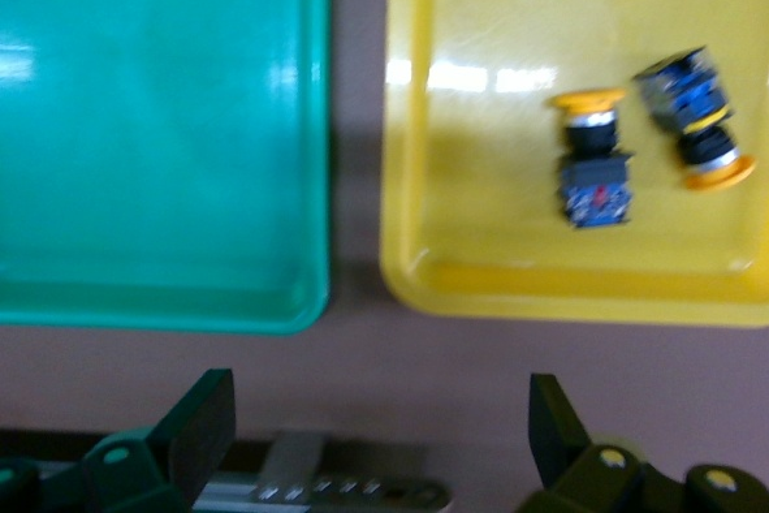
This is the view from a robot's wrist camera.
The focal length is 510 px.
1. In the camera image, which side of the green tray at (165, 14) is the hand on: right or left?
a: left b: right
b
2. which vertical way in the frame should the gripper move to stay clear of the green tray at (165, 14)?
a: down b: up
a
